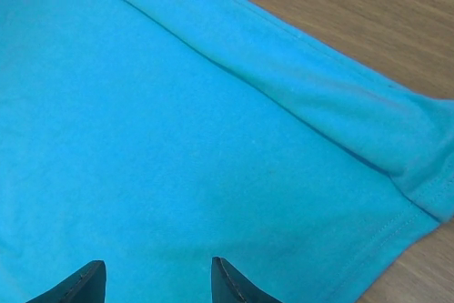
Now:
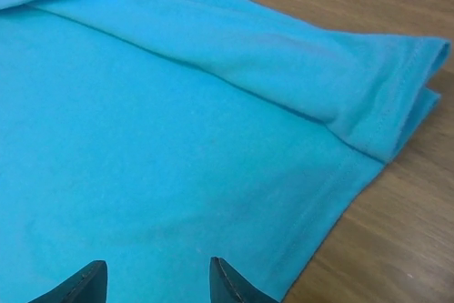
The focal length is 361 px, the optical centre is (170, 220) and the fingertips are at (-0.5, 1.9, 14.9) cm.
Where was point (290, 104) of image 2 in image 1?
[359, 151]
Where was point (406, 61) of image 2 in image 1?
out of view
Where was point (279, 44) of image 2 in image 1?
[360, 95]
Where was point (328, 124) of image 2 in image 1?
[393, 177]
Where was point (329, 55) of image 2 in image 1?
[406, 115]
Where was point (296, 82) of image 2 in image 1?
[369, 133]
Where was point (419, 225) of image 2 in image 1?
out of view
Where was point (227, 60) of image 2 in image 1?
[300, 96]
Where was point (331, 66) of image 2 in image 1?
[407, 126]
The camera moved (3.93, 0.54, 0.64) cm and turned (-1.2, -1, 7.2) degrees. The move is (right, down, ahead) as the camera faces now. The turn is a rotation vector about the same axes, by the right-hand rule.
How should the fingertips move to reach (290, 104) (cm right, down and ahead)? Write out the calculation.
Same point in image 1: (359, 151)
Lens distortion: small
With the camera's turn undone = (359, 151) rotated by (1.2, 1, -7.2) degrees = (357, 119)
Disparity in x = 357 - 290 = 67 px
Pixels from centre = 357 - 170 = 187 px
Depth = (focal length * move right - pixels from centre * move ahead) / disparity = (361 * 3.93 - 187 * 0.64) / 67 = (1418.73 - 119.68) / 67 = 1299.05 / 67 = 19.4 cm
Right of the camera = (x - centre x) * depth / focal length = (290 - 170) * 19.4 / 361 = 6.4 cm
Down from the camera = (y - centre y) * depth / focal length = (104 - 220) * 19.4 / 361 = -6.2 cm
Offset = (right, down, depth) - fingertips = (6.4, -6.2, 19.4) - (-0.5, 1.9, 14.9) = (6.9, -8.1, 4.5) cm
Would the fingertips close on that exact spot? no
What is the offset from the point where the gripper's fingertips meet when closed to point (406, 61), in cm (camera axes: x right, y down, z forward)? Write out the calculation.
Same point in image 1: out of view, so can't triangulate
Depth by eye: about 15.6 cm
Right of the camera: about 10.4 cm
Down from the camera: about -7.0 cm
Offset = (right, down, depth) - fingertips = (10.4, -7.0, 15.6) - (-0.5, 1.9, 14.9) = (10.9, -8.9, 0.7) cm
Would the fingertips close on that exact spot? no
